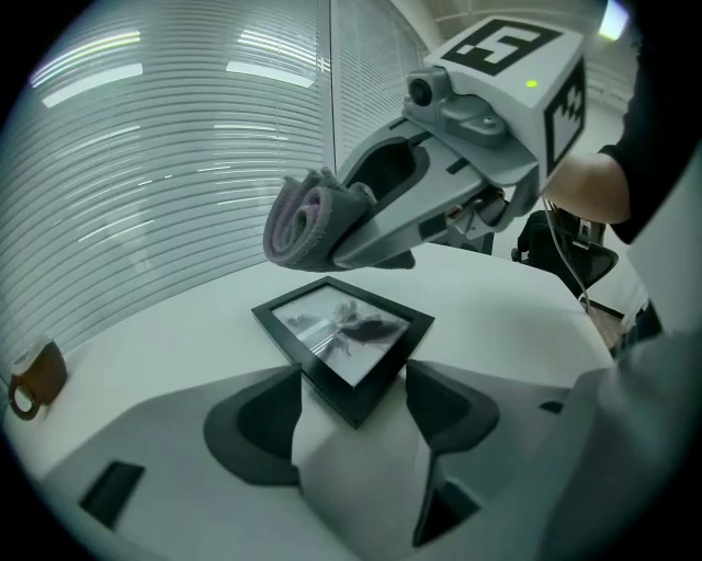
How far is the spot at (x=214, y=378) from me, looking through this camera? The depth is 101 mm.
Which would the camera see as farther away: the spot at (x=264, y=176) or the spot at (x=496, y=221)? The spot at (x=264, y=176) is further away.
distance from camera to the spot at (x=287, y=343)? 125 mm or so.
